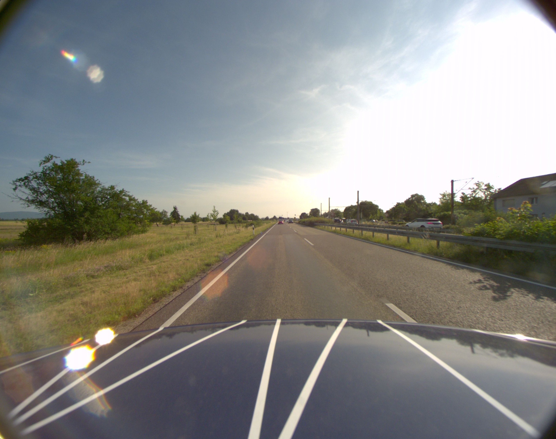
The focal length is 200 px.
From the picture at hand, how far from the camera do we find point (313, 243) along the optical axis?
12.9 meters

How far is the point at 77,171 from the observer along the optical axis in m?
15.4

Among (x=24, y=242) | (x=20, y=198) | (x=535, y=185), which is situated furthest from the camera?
(x=535, y=185)

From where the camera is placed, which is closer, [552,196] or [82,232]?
[82,232]

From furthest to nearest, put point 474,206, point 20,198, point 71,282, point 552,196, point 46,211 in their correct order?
point 474,206 > point 552,196 > point 46,211 > point 20,198 > point 71,282

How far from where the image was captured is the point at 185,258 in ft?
31.6

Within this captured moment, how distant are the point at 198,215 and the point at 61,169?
19.5 m

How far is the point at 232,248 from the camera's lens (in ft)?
39.4

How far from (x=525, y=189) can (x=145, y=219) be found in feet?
193

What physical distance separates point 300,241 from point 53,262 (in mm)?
13966

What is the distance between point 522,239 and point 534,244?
0.23m

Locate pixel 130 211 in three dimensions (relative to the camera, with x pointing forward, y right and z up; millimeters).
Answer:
(21502, -16347, 1150)

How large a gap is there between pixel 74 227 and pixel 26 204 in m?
3.18

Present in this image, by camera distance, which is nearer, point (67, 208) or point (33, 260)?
point (33, 260)

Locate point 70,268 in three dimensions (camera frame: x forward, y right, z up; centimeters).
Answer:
(963, -1030, -233)

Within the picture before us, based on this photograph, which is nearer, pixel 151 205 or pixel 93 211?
pixel 93 211

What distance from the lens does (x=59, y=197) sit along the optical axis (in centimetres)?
1562

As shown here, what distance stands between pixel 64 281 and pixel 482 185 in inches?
3055

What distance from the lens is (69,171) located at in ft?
48.9

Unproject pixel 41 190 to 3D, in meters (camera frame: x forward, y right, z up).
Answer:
(14.95, -18.19, 2.38)

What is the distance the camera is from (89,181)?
1574cm

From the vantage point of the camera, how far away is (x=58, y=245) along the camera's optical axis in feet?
52.8

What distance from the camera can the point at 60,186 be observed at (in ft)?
48.5
